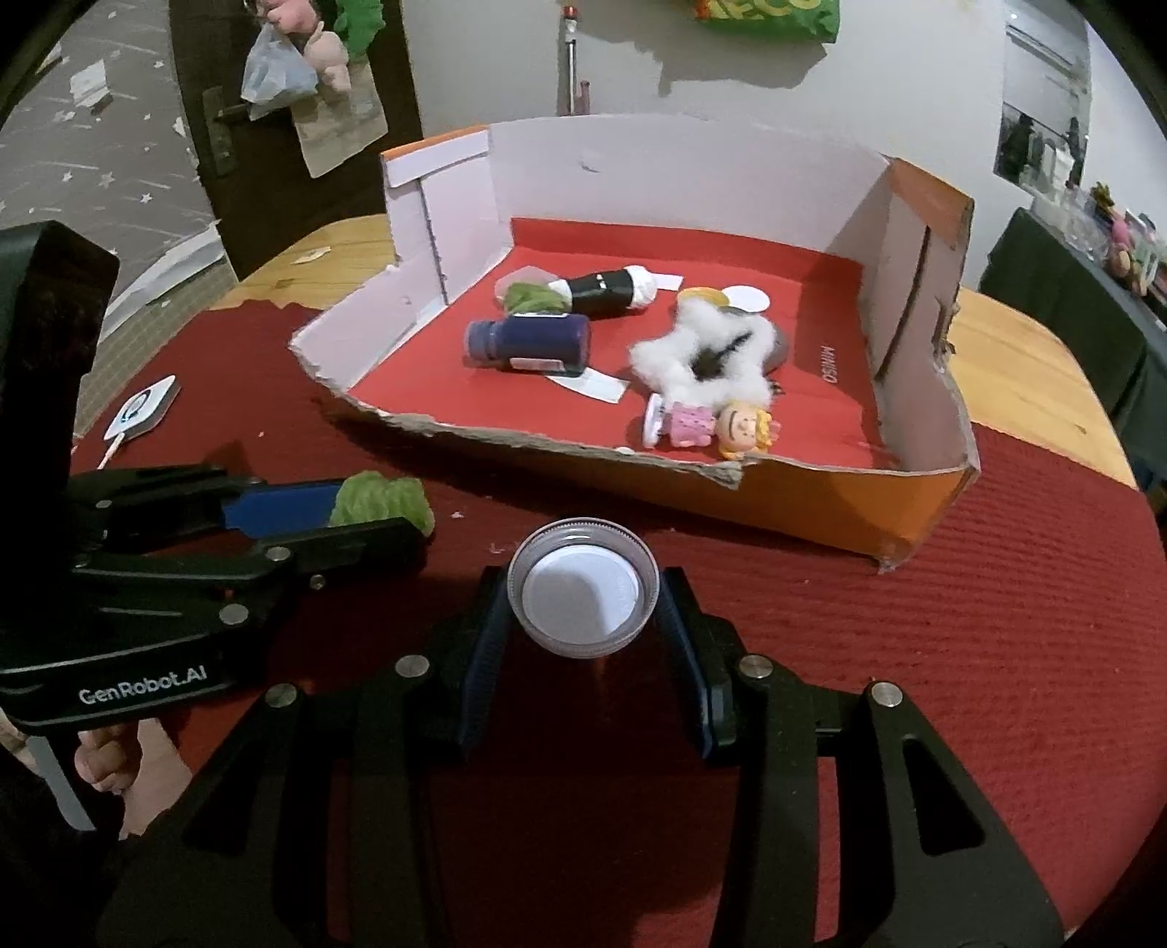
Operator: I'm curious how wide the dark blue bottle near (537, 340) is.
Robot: Maybe 2.7 centimetres.
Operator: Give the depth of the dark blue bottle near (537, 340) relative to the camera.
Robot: That's 19.7 centimetres.
